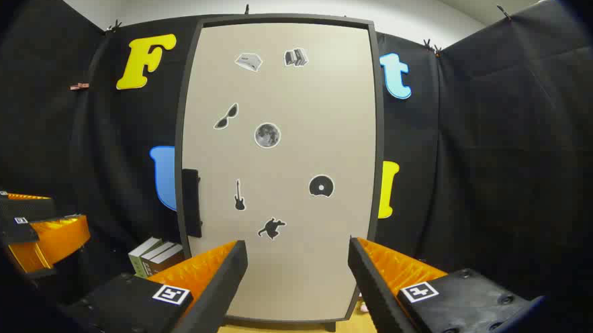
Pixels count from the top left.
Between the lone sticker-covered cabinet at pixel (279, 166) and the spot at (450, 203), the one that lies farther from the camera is the spot at (450, 203).
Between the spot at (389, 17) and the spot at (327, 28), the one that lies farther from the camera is the spot at (389, 17).
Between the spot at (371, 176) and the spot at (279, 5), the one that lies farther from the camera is the spot at (279, 5).
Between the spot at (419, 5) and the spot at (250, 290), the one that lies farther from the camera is the spot at (419, 5).
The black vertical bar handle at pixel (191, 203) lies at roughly 373 mm from the camera.
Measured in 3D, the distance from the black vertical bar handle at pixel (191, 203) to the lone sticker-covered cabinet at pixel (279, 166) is 189 mm.
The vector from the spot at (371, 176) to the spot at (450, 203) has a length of 717 mm.
